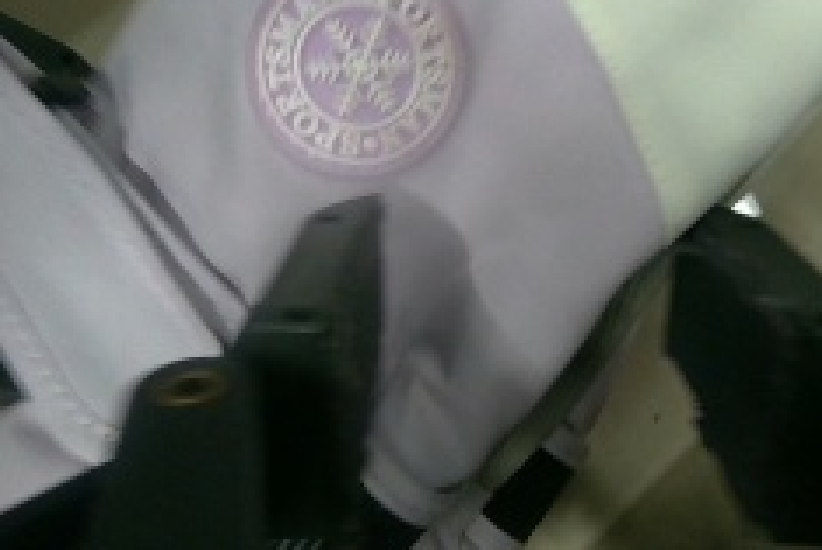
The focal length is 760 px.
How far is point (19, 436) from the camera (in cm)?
9.3
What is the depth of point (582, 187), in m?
0.103
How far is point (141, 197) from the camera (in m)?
0.108
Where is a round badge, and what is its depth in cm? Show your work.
Position in the image: (362, 68)
Opposite edges: (253, 66), (459, 66)
Apparent size = 459 − 253 = 206 px
True size ≈ 2.8 cm
Depth = focal length × true size / apparent size = 760 × 2.8 / 206 = 10.3 cm
